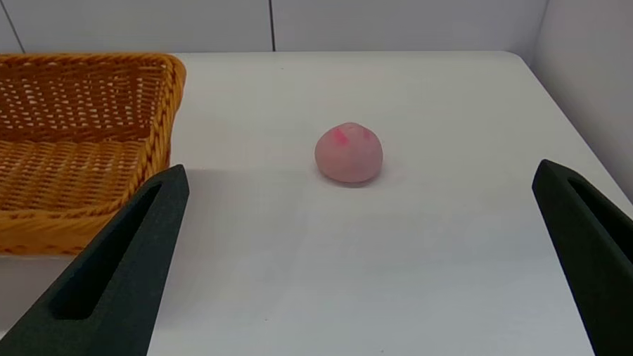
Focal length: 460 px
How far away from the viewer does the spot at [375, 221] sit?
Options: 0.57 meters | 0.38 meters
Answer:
0.38 meters
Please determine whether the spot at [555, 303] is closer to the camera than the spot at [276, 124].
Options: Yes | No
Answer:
Yes
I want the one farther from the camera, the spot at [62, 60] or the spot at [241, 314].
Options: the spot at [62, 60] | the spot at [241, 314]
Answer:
the spot at [62, 60]
